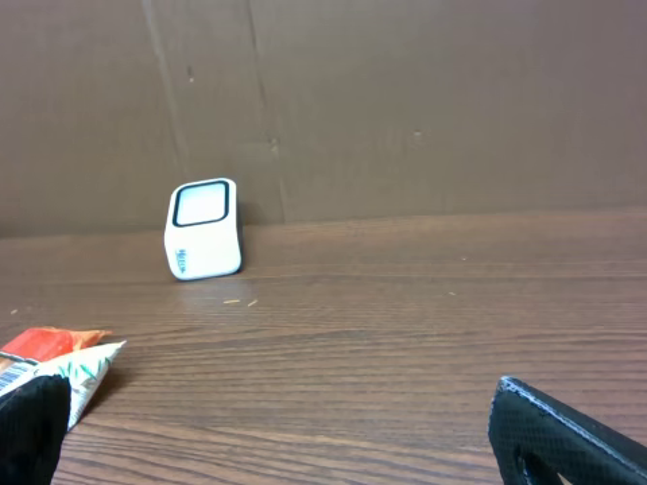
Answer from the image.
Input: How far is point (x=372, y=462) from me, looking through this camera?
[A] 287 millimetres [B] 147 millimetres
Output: [A] 287 millimetres
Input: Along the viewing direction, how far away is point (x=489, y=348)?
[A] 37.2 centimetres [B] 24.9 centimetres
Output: [A] 37.2 centimetres
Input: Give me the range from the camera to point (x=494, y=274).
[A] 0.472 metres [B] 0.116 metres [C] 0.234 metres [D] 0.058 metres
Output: [A] 0.472 metres
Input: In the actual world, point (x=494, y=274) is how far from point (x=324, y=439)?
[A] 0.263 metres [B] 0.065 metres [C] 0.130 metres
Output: [A] 0.263 metres
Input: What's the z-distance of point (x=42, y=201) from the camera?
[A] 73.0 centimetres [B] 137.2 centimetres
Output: [A] 73.0 centimetres
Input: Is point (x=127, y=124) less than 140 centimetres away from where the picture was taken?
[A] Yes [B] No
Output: [A] Yes
